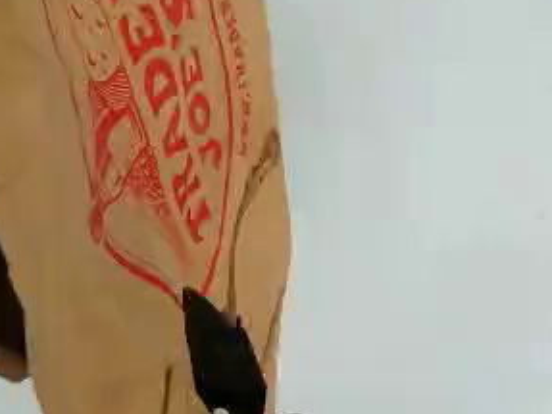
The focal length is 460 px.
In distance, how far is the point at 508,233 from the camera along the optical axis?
0.56m

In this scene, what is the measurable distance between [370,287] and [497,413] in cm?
28.5

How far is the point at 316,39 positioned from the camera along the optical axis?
1.428ft

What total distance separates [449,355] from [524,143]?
25.5cm

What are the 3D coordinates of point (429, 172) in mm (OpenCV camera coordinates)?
(150, -34, 513)

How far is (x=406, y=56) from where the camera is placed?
1.532 ft

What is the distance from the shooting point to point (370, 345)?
22.09 inches

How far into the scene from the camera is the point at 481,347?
60.9 cm

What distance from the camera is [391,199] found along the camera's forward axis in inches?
20.04

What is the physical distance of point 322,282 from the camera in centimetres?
51.6

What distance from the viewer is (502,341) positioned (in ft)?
2.02

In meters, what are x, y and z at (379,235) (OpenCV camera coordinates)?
(0.105, 0.032, 0.518)

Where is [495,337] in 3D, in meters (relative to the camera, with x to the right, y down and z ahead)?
(0.257, 0.160, 0.611)

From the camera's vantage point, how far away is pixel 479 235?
0.56 metres
